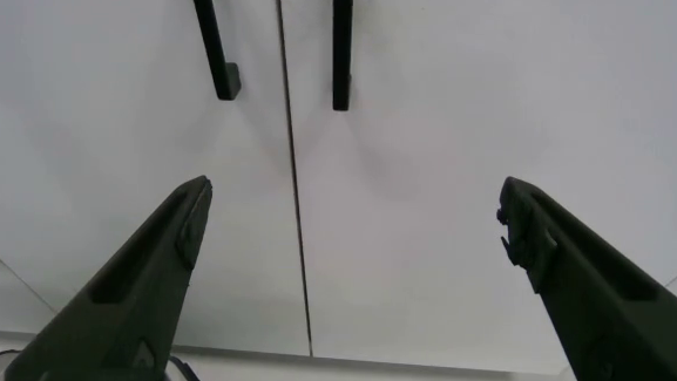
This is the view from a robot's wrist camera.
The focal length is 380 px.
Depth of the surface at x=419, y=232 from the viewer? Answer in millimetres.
approx. 367mm

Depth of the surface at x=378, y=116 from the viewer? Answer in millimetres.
approx. 283mm

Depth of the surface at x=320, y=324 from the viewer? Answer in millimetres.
approx. 514mm

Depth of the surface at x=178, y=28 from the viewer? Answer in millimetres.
approx. 252mm

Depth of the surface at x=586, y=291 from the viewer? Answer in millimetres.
approx. 81mm

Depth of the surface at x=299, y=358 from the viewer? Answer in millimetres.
approx. 593mm

